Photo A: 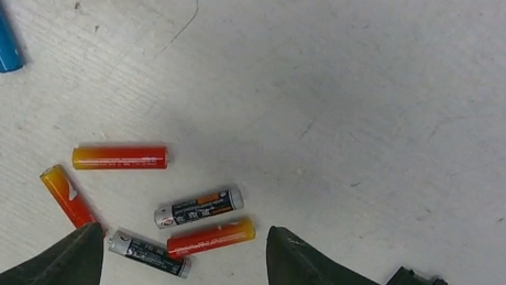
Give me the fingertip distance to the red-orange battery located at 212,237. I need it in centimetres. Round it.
6 cm in a straight line.

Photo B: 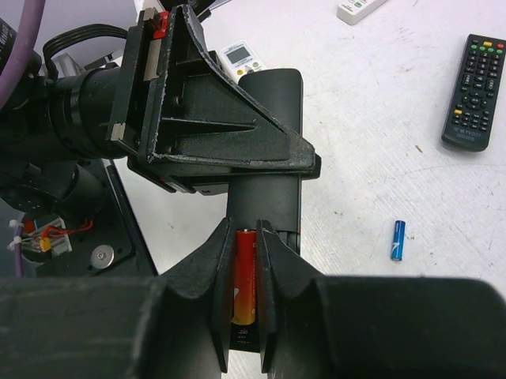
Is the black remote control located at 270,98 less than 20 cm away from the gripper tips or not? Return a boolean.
true

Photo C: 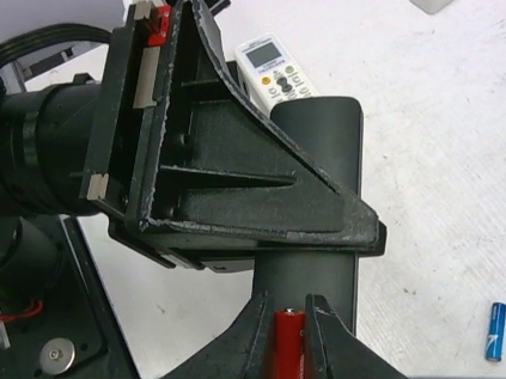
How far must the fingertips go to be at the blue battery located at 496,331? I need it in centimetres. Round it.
approx 25 cm

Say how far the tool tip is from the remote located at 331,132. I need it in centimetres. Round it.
Approximately 7 cm.

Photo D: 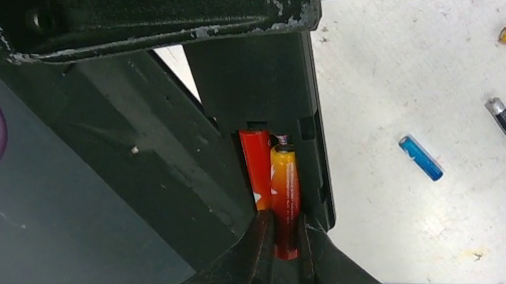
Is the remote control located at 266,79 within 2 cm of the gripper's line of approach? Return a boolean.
false

